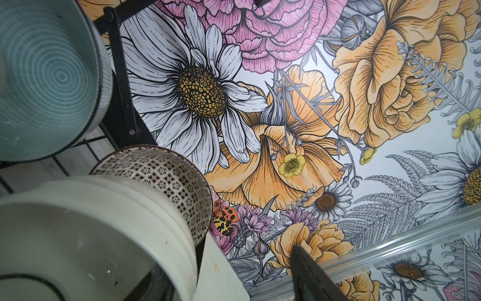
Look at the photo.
Q1. is the teal ringed bowl at (x=49, y=78) left of the jaws
a) Yes
b) No
A1. a

Q2. vertical gripper-frame offset to the teal ringed bowl at (x=49, y=78)?
a) down by 8.2 centimetres
b) up by 8.2 centimetres
A2. b

Q3. How far ahead, along the approach direction, is the teal ringed bowl at (x=49, y=78) from the gripper fingers?
a) 5.9 centimetres
b) 4.0 centimetres
c) 12.4 centimetres
d) 8.5 centimetres
A3. d

